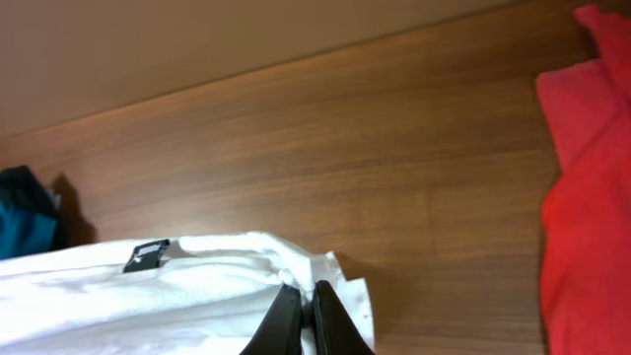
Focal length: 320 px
- From where the camera stands, is the point at column 483, row 245 or the point at column 292, row 136 closer? Answer in a sentence.
- Depth-wise, of the point at column 483, row 245 and the point at column 292, row 136, the nearer is the point at column 483, row 245.
- Given the point at column 46, row 246 and the point at column 612, row 103, return the one farther from the camera. Answer in a sentence.
- Of the two, the point at column 46, row 246 and the point at column 612, row 103, the farther is the point at column 46, row 246.
- Do you think the point at column 491, row 114 or the point at column 237, row 105 is closer to the camera? Answer in a sentence.
- For the point at column 491, row 114 versus the point at column 237, row 105, closer to the camera is the point at column 491, row 114.
- Find the distance between the point at column 515, row 27 and the camera. [centimetres] Answer in a sentence.
- The point at column 515, row 27 is at a depth of 50.1 cm.
- If you stretched a string from the point at column 515, row 27 straight to the point at column 491, row 114, how long would it be in centimetres? Answer in a sentence.
- The actual distance between the point at column 515, row 27 and the point at column 491, row 114 is close to 15.9 cm.
